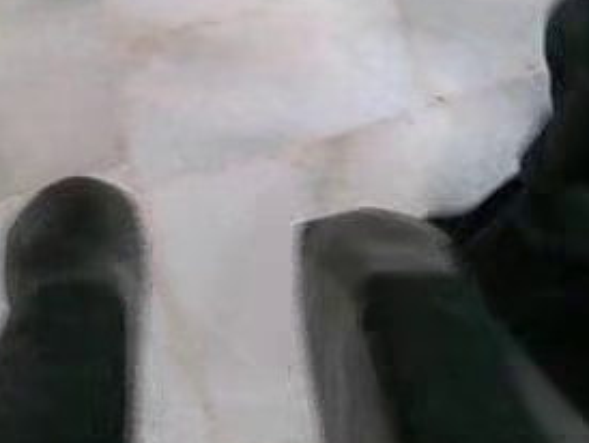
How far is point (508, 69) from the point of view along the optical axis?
2.550 feet

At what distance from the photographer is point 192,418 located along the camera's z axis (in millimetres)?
734

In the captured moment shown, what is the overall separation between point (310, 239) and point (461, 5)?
73.7 cm

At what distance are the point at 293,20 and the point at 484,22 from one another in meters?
0.170

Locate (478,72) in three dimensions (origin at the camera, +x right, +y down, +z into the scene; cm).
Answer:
(15.5, -12.9, 78.1)

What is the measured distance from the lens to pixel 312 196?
77.3 cm

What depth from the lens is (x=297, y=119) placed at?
2.612 ft

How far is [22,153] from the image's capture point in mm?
834

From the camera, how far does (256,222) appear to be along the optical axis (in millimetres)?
775

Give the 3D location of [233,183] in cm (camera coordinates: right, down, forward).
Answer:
(-5.8, -3.4, 78.9)

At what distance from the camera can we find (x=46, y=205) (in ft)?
0.326

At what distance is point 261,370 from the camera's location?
73.5cm

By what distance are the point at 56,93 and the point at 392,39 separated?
0.328 meters

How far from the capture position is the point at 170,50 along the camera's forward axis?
0.838 metres

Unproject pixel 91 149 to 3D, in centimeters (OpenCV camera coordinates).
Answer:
(-19.7, -6.9, 82.3)
